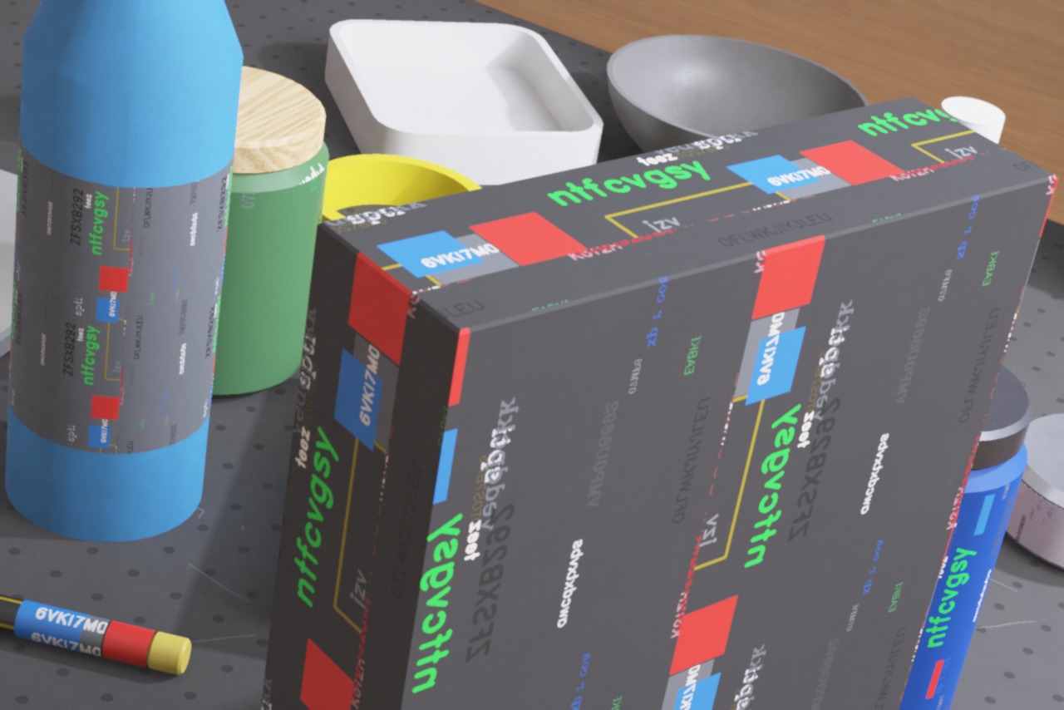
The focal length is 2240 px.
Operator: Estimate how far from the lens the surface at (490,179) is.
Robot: about 1160 millimeters
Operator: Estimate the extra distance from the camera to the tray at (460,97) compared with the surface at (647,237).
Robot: about 725 millimeters
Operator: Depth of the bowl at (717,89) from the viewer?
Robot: about 1266 millimeters
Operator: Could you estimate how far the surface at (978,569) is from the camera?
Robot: about 745 millimeters
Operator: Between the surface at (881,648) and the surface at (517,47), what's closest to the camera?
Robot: the surface at (881,648)
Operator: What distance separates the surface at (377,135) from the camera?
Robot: about 1143 millimeters
